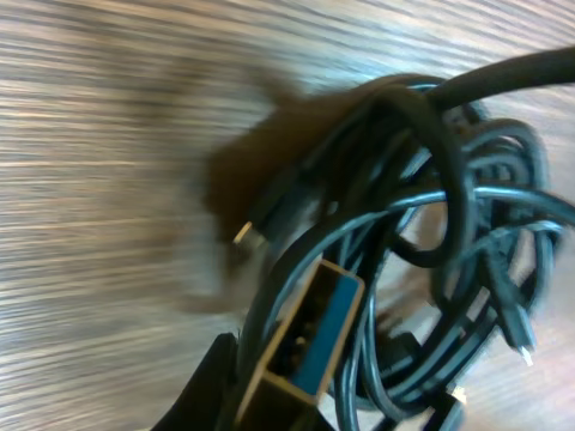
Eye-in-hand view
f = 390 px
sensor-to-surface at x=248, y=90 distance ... 0.099 m.
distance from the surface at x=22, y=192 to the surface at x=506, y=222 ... 0.140 m.
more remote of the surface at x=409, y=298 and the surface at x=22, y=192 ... The surface at x=409, y=298.
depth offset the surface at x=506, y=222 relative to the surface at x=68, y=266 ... 0.043 m.
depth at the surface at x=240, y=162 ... 0.105 m.
